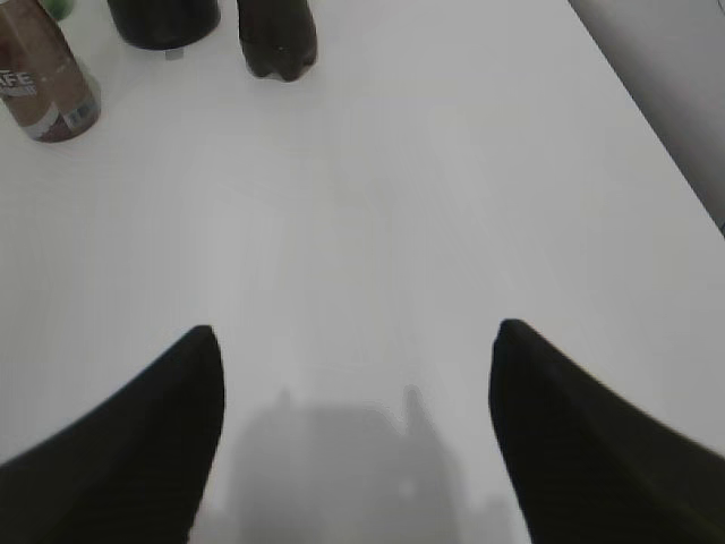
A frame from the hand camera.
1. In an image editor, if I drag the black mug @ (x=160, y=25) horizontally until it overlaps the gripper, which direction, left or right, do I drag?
right
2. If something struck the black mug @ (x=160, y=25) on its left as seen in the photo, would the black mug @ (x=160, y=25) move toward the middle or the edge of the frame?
the middle
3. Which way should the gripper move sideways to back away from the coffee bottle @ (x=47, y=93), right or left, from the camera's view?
right
